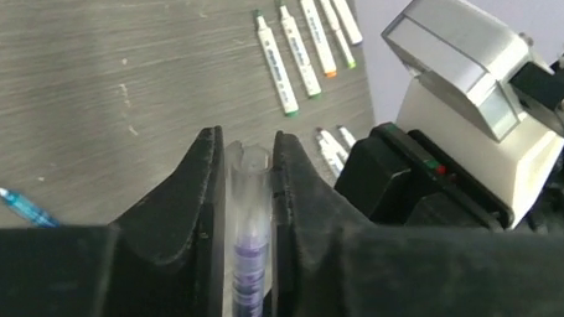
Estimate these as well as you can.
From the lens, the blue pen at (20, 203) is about 312 millimetres away.
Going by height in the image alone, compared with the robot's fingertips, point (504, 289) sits lower.
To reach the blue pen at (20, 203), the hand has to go left.
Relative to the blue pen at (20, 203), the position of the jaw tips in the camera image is higher.
